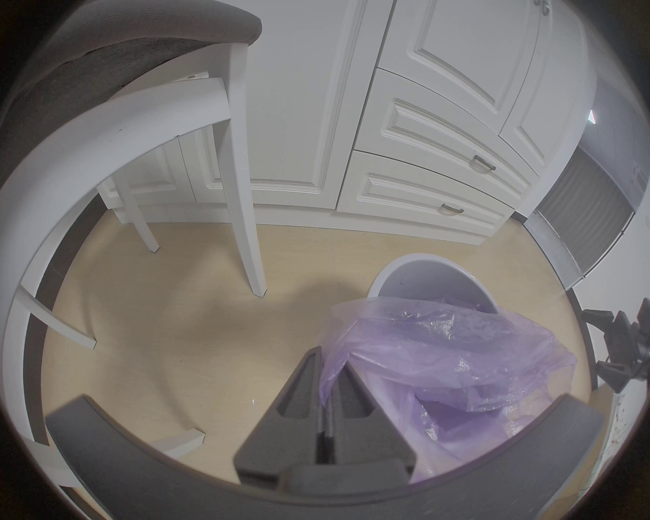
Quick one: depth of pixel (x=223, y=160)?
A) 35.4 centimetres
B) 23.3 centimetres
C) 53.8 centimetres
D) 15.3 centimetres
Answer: D
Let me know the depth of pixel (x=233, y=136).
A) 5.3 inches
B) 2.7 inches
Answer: A
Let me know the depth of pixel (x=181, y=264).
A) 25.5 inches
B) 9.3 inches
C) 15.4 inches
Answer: C
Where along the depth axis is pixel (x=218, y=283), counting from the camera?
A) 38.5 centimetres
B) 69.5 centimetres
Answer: A
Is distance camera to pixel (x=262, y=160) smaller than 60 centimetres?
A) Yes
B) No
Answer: A
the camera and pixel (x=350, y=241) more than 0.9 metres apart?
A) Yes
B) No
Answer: B
